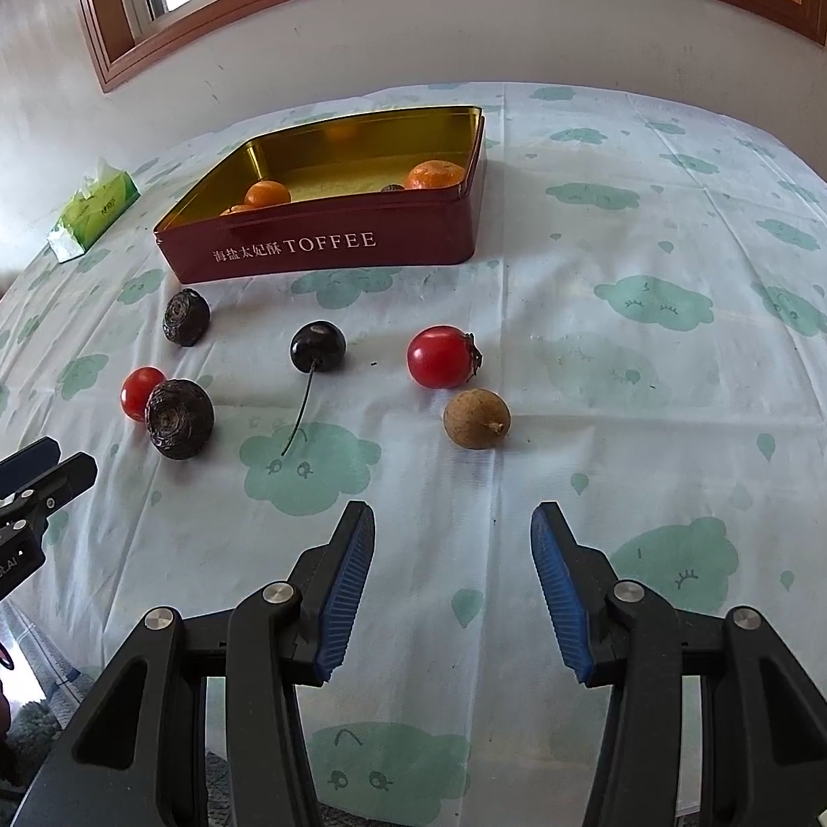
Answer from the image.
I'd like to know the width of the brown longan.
1.0 in
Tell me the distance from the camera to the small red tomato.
6.9 in
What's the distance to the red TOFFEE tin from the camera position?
9.3 in
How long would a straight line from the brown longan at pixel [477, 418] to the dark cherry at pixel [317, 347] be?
3.4 in
